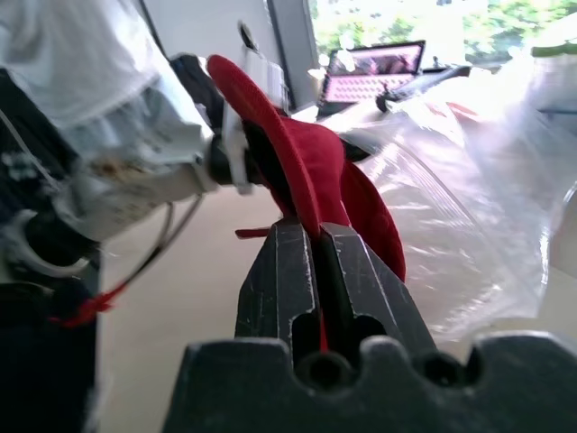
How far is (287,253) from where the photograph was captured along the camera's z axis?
7.7 centimetres

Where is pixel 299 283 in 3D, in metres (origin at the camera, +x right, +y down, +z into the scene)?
(0.003, 0.013, 0.068)

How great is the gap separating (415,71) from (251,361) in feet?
3.07

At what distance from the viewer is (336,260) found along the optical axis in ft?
0.25

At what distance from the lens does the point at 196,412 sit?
48 mm

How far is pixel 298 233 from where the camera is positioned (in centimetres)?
8.6

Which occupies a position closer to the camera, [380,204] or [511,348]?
[511,348]

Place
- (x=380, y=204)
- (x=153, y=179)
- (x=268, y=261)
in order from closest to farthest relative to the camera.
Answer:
(x=268, y=261), (x=380, y=204), (x=153, y=179)

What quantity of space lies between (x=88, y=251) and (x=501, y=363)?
0.34 meters

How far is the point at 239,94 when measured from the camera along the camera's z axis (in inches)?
4.63

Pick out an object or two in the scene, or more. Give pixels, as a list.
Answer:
- red fabric (306, 170)

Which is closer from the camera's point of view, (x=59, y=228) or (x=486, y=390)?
(x=486, y=390)

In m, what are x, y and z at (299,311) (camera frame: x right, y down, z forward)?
(0.003, 0.017, 0.063)

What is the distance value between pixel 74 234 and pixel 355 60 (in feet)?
2.75

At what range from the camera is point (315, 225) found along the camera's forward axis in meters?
0.09

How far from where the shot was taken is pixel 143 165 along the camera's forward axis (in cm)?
27.8

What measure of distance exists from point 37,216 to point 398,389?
0.35 meters

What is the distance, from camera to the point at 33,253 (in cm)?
30.5
